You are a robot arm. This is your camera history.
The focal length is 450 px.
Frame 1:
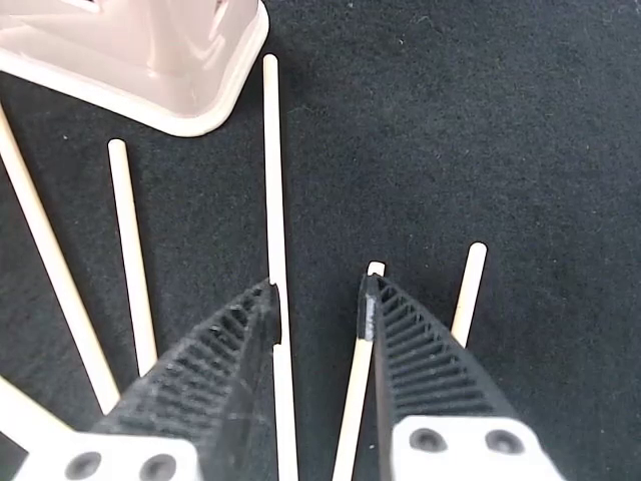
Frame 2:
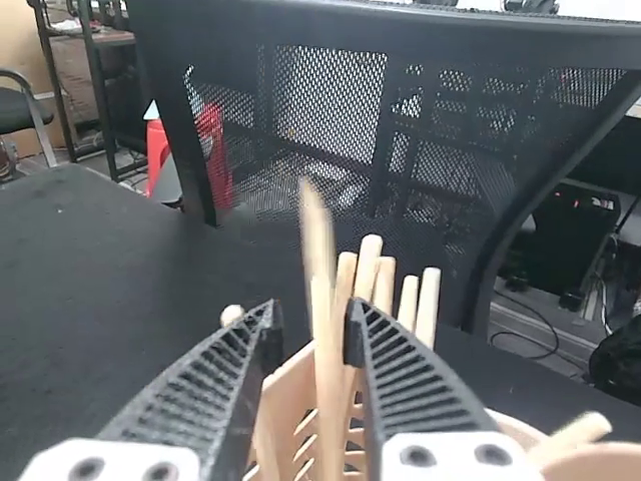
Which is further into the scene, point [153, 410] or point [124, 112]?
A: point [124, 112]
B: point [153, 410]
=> A
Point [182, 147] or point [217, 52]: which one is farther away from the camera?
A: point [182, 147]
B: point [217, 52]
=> A
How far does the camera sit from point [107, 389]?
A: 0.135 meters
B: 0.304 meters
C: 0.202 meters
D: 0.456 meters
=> B
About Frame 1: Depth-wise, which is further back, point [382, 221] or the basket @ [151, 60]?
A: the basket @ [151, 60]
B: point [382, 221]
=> B
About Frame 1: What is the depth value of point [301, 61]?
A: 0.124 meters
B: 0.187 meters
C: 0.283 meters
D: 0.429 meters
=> B
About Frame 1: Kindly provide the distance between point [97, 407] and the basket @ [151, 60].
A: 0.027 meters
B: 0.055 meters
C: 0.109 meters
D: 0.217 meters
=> C
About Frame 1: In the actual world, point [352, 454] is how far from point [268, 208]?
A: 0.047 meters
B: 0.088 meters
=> B
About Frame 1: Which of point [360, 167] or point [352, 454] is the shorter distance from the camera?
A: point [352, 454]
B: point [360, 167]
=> A
